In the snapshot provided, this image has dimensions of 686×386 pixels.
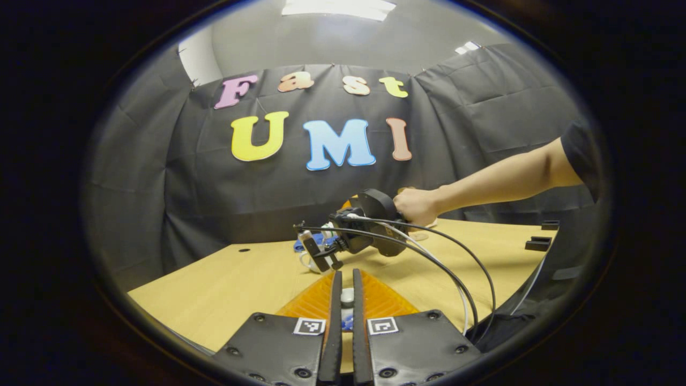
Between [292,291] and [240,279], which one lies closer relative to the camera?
[292,291]

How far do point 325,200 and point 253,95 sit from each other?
96.7 centimetres

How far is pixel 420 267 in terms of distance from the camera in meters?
0.38

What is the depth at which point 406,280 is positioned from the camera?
1.080ft

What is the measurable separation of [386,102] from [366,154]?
53.8 centimetres

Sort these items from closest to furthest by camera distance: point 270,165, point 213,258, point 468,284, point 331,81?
1. point 468,284
2. point 213,258
3. point 270,165
4. point 331,81

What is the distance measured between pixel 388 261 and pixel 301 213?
21.85 inches

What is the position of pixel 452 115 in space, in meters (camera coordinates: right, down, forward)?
(0.759, -0.657, 0.885)

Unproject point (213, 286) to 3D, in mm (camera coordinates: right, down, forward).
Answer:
(-357, 273, 300)

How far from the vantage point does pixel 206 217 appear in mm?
745

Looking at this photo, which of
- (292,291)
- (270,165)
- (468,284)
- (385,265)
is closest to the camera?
(468,284)

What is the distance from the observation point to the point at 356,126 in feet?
3.18

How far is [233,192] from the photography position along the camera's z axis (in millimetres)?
794

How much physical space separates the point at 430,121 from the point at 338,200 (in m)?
0.94

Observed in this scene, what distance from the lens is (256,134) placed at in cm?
84.0

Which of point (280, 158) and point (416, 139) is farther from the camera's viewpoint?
point (416, 139)

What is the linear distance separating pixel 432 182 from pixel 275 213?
0.98 m

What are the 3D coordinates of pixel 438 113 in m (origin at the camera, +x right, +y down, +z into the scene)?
(0.712, -0.725, 1.005)

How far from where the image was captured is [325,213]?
89.7cm

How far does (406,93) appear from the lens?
1093mm

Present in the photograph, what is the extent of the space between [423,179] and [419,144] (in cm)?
27.9

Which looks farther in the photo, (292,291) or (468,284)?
(292,291)

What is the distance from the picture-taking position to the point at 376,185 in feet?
3.16
